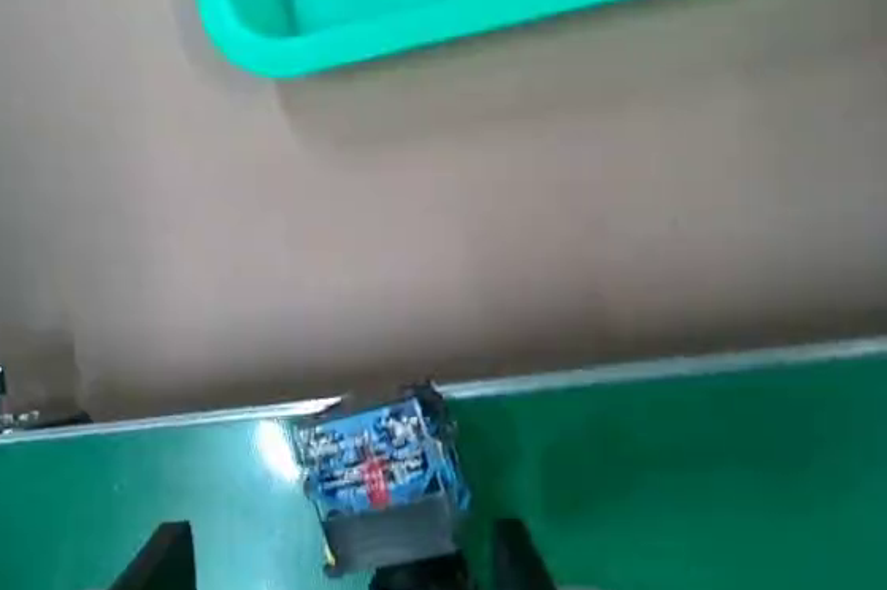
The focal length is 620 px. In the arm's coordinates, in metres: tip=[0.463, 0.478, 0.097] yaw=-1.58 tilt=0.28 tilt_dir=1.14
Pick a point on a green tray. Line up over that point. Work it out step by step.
Green tray: pixel (292, 5)
Where the gripper would land: (347, 533)
Error right in the image ~ -0.052 m
Error up in the image ~ 0.186 m
Image right, in the arm's axes = (cos(yaw), sin(yaw)) = (cos(-1.58), sin(-1.58)) = (-0.009, -1.000)
Image up, in the arm's axes = (-sin(yaw), cos(yaw)) = (1.000, -0.009)
Move = error right * image right + error up * image up = -0.052 * (-0.009, -1.000) + 0.186 * (1.000, -0.009) = (0.186, 0.050) m
Target = tip + move = (0.463, 0.478) + (0.186, 0.050) = (0.649, 0.528) m
Distance to move = sqrt(0.186**2 + 0.050**2) = 0.193 m
Already lined up (within 0.02 m)? 0.193 >= 0.02, so no
